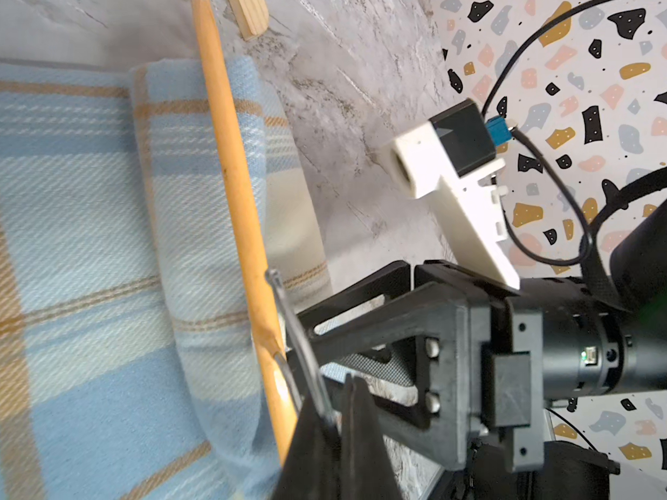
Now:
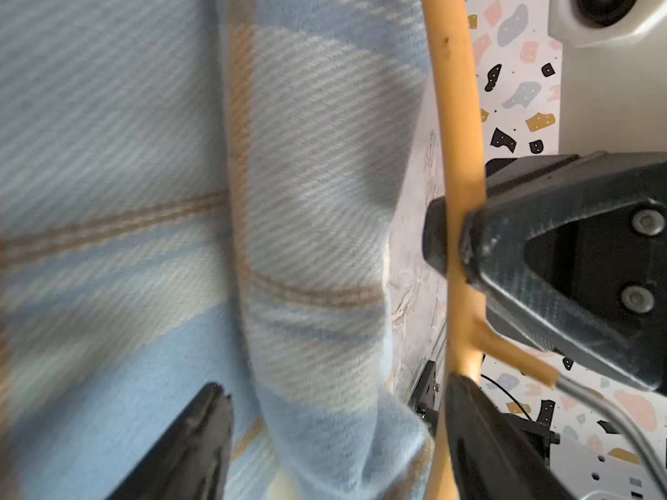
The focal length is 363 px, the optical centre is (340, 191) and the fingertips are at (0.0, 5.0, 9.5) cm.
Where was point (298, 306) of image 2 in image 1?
[195, 333]
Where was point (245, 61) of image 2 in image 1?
[151, 197]
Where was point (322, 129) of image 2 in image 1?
[190, 224]
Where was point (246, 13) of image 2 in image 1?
[149, 171]
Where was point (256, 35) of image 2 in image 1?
[153, 182]
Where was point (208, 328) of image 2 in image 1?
[159, 362]
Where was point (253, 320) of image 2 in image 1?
[180, 351]
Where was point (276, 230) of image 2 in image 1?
[175, 287]
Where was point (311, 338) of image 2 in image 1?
[208, 353]
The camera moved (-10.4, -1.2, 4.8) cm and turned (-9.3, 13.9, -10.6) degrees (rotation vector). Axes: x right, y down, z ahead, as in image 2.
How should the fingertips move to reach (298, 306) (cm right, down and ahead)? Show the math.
In image 1: (195, 333)
Lens distortion: small
Corrected for the turn = (195, 333) rotated by (9.3, -13.9, 10.6) degrees = (68, 244)
Disparity in x = 68 - 298 = -230 px
Pixels from centre = 68 - 340 = -272 px
Depth = (focal length * move right - pixels from centre * move ahead) / disparity = (363 * (-10.4) - (-272) * 4.8) / (-230) = (-3775.2 - (-1305.6)) / (-230) = -2469.6 / (-230) = 10.7 cm
Right of the camera: about -1.2 cm
Down from the camera: about 3.2 cm
Offset = (right, down, depth) - fingertips = (-1.2, 3.2, 10.7) - (0.0, 5.0, 9.5) = (-1.2, -1.8, 1.2) cm
If I closed now, would that point be between the fingertips? no
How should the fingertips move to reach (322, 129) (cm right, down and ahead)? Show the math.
In image 1: (190, 224)
Lens distortion: small
Corrected for the turn = (190, 224) rotated by (9.3, -13.9, 10.6) degrees = (74, 124)
Disparity in x = 74 - 322 = -248 px
Pixels from centre = 74 - 340 = -266 px
Depth = (focal length * move right - pixels from centre * move ahead) / disparity = (363 * (-10.4) - (-266) * 4.8) / (-248) = (-3775.2 - (-1276.8)) / (-248) = -2498.4 / (-248) = 10.1 cm
Right of the camera = (x - centre x) * depth / focal length = (322 - 340) * 10.1 / 363 = -0.5 cm
Down from the camera = (y - centre y) * depth / focal length = (129 - 191) * 10.1 / 363 = -1.7 cm
Offset = (right, down, depth) - fingertips = (-0.5, -1.7, 10.1) - (0.0, 5.0, 9.5) = (-0.5, -6.7, 0.6) cm
If I closed now, would that point be between the fingertips? no
